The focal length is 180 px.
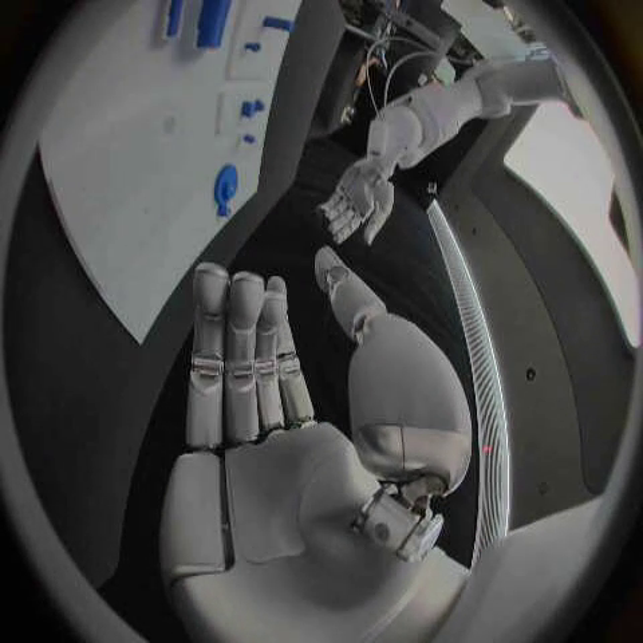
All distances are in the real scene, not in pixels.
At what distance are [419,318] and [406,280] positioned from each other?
0.970 ft

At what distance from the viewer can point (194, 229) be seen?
9.14 inches

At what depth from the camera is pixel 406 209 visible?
221.9cm

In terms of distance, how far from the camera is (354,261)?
4.006 feet

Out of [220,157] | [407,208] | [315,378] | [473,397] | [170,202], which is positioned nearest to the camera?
[170,202]

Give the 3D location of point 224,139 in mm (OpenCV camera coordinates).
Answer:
(-141, -221, 198)

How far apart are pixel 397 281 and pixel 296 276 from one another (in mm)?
859

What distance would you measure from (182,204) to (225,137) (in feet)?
0.358

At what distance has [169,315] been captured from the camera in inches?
9.76

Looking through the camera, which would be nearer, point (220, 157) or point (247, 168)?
point (220, 157)

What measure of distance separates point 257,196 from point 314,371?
0.565m

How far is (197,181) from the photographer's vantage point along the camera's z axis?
0.190m

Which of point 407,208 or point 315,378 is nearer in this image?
point 315,378

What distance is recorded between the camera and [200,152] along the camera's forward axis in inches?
6.56

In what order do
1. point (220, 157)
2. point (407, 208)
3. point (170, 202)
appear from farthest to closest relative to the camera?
point (407, 208)
point (220, 157)
point (170, 202)

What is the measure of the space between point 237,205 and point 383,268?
1.224 metres

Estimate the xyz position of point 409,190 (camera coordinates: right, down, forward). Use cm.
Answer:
(166.6, -188.5, 266.6)

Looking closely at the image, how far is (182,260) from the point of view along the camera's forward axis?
0.231m

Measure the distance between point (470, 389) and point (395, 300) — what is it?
101.6 centimetres

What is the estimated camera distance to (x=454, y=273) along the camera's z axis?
1860 millimetres

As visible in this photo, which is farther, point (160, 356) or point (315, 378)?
point (315, 378)

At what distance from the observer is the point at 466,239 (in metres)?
1.709

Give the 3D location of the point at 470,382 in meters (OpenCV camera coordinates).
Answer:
(1.422, 0.455, 1.259)
